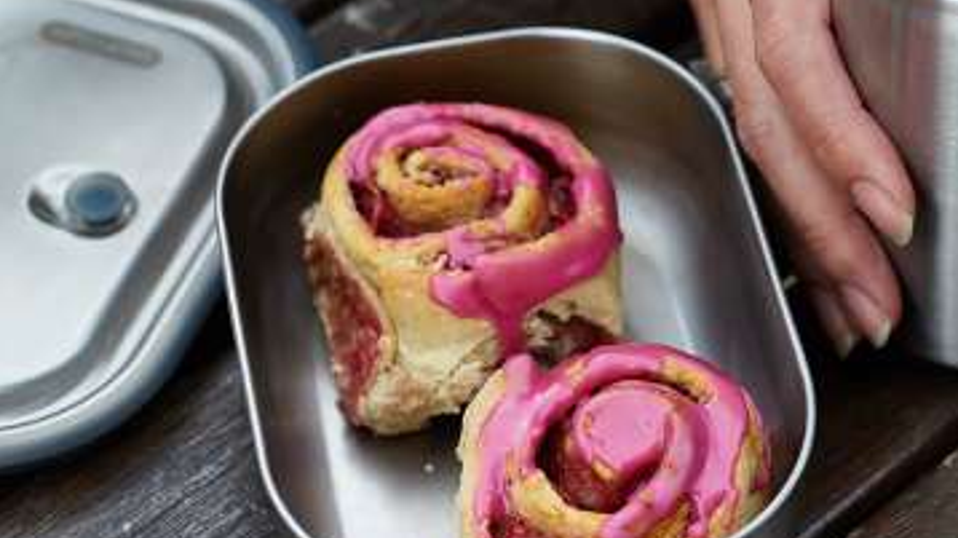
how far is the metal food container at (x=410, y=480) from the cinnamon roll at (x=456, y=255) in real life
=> 5.7 centimeters.
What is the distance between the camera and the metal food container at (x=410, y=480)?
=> 89.7 centimeters.
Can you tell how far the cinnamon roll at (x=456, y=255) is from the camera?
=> 88.6 centimeters.
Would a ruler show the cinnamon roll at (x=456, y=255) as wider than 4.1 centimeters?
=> Yes.
